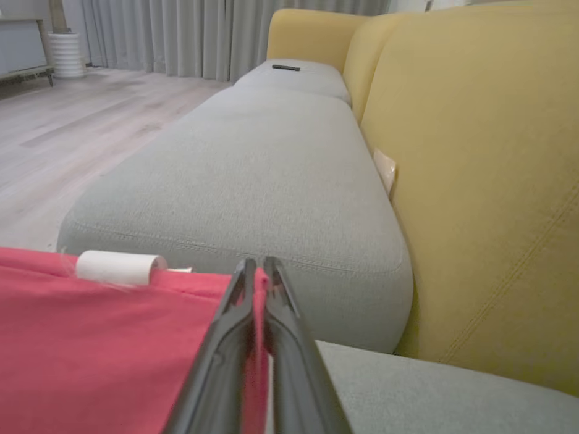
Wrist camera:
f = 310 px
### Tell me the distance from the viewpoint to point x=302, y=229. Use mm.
452 mm

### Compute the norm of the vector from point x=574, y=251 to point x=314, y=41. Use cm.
246.9 cm

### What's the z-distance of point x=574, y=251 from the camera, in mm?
304 mm

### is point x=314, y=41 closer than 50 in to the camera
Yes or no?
No

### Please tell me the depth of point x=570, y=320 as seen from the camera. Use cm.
33.7 cm

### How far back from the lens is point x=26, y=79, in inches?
100.3 in

